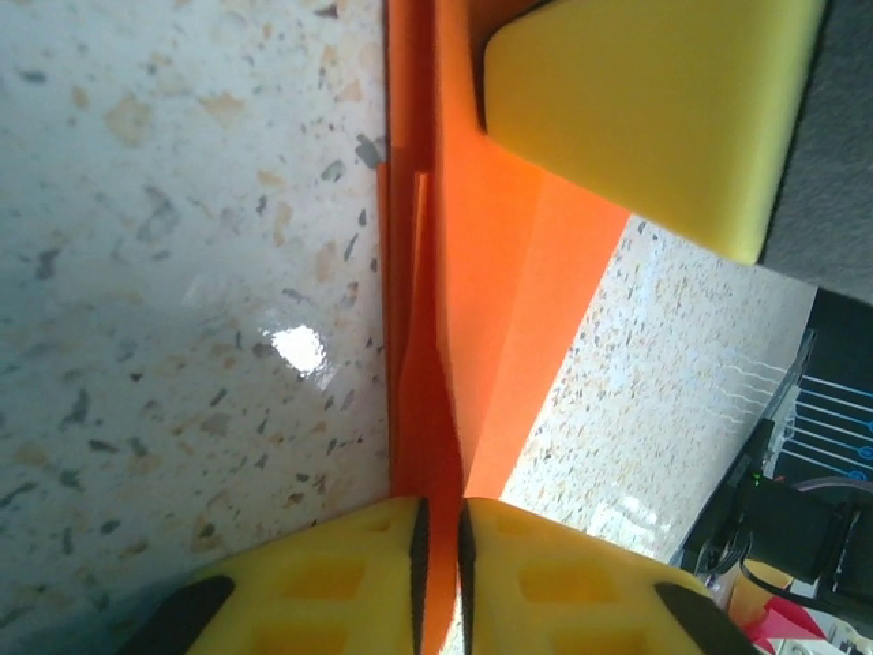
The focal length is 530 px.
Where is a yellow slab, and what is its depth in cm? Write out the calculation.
Position in the image: (659, 103)
Opposite edges: (486, 54), (790, 133)
Size in pixels = √((790 - 486)² + (133 - 54)²) = 314 px
Physical size ≈ 3.8 cm
Depth = focal length · physical size / size in pixels = 530 · 3.8 / 314 = 6.4 cm
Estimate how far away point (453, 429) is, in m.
0.093
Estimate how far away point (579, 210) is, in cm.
11.0
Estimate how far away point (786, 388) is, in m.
0.563
